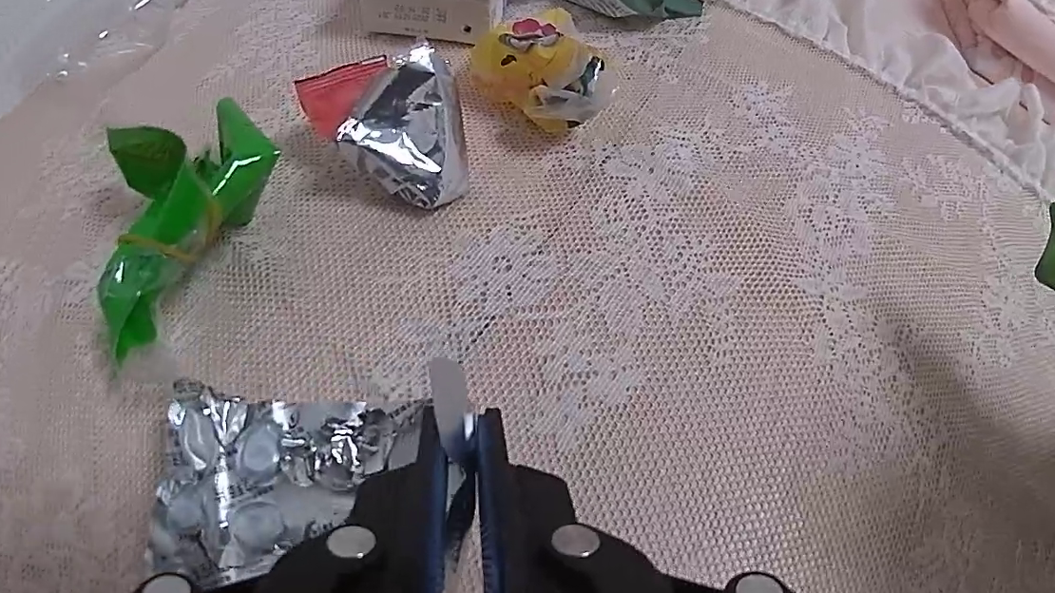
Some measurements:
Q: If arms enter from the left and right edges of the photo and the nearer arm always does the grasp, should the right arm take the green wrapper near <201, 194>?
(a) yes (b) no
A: (b) no
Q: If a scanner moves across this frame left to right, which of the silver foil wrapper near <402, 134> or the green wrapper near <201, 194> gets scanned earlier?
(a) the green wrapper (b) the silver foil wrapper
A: (a) the green wrapper
